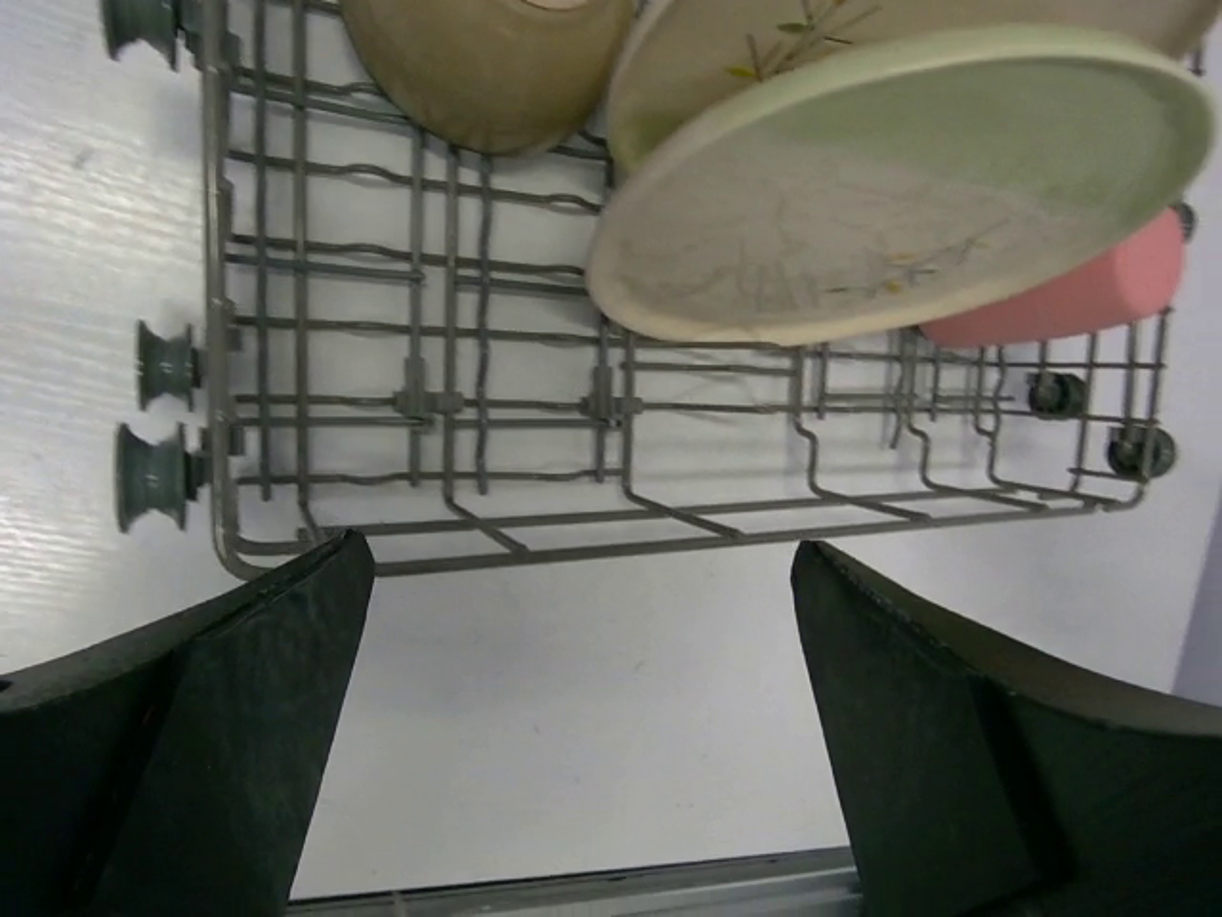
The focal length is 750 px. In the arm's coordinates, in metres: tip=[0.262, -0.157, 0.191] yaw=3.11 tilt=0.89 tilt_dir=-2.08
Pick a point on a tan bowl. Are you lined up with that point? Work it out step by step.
Tan bowl: pixel (499, 75)
Going straight down, the gripper lands at: (379, 460)
Offset right in the picture ≈ 0.031 m
Offset up in the picture ≈ 0.138 m
Picture right, in the arm's axes = (cos(yaw), sin(yaw)) = (cos(3.11), sin(3.11)) = (-1.000, 0.032)
Picture up, in the arm's axes = (-sin(yaw), cos(yaw)) = (-0.032, -1.000)
Move = offset right · picture right + offset up · picture up = 0.031 · (-1.000, 0.032) + 0.138 · (-0.032, -1.000) = (-0.035, -0.137) m
New position = tip + move = (0.262, -0.157) + (-0.035, -0.137) = (0.227, -0.294) m
Distance to move = √((-0.035)² + (-0.137)²) = 0.141 m
Lined up (within 0.02 m)? 0.141 ≥ 0.02, so no
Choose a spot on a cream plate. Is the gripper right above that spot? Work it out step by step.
Cream plate: pixel (913, 180)
Going straight down, the gripper lands at: (379, 460)
Offset right in the picture ≈ 0.141 m
Offset up in the picture ≈ 0.100 m
Picture right, in the arm's axes = (cos(yaw), sin(yaw)) = (cos(3.11), sin(3.11)) = (-1.000, 0.032)
Picture up, in the arm's axes = (-sin(yaw), cos(yaw)) = (-0.032, -1.000)
Move = offset right · picture right + offset up · picture up = 0.141 · (-1.000, 0.032) + 0.100 · (-0.032, -1.000) = (-0.144, -0.095) m
New position = tip + move = (0.262, -0.157) + (-0.144, -0.095) = (0.118, -0.252) m
Distance to move = √((-0.144)² + (-0.095)²) = 0.173 m
Lined up (within 0.02 m)? 0.173 ≥ 0.02, so no
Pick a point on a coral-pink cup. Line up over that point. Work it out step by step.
Coral-pink cup: pixel (1121, 287)
Going straight down, the gripper lands at: (379, 460)
Offset right in the picture ≈ 0.293 m
Offset up in the picture ≈ 0.077 m
Picture right, in the arm's axes = (cos(yaw), sin(yaw)) = (cos(3.11), sin(3.11)) = (-1.000, 0.032)
Picture up, in the arm's axes = (-sin(yaw), cos(yaw)) = (-0.032, -1.000)
Move = offset right · picture right + offset up · picture up = 0.293 · (-1.000, 0.032) + 0.077 · (-0.032, -1.000) = (-0.295, -0.068) m
New position = tip + move = (0.262, -0.157) + (-0.295, -0.068) = (-0.033, -0.225) m
Distance to move = √((-0.295)² + (-0.068)²) = 0.303 m
Lined up already (within 0.02 m)? 0.303 ≥ 0.02, so no
